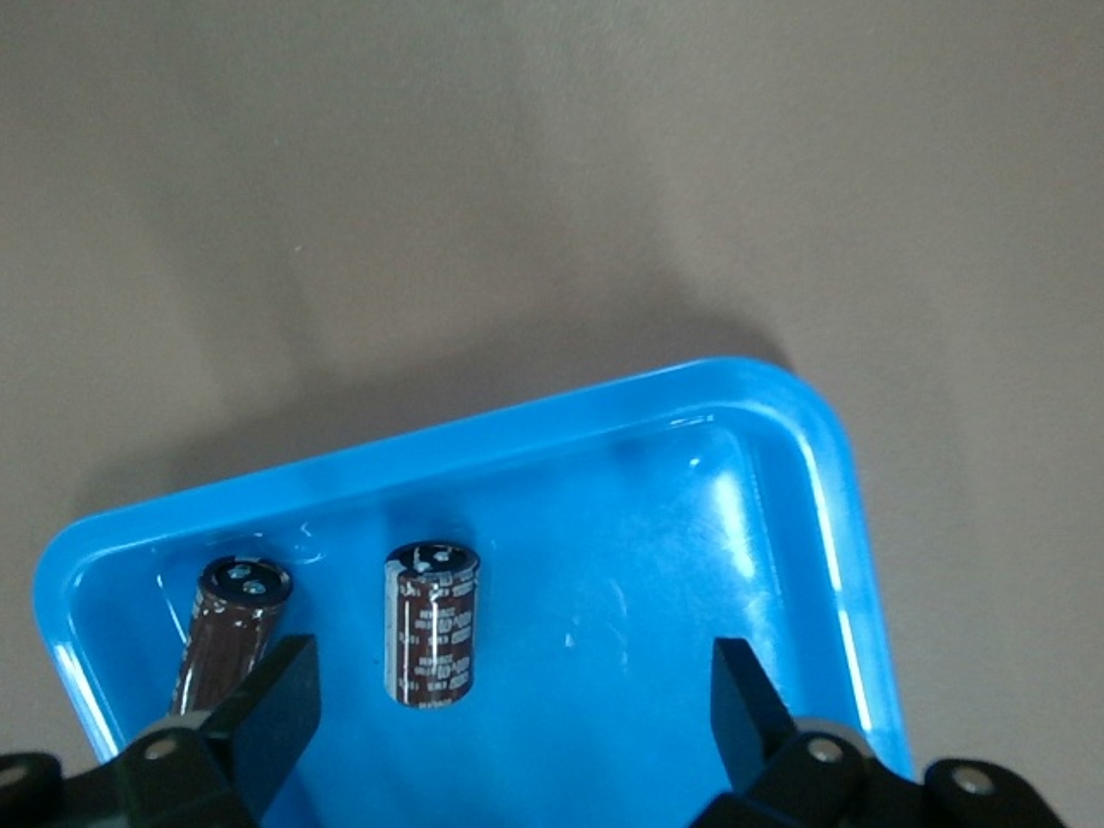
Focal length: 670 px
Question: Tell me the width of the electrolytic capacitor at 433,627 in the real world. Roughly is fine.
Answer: Approximately 27 millimetres.

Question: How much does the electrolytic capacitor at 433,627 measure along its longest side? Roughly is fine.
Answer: Approximately 52 millimetres.

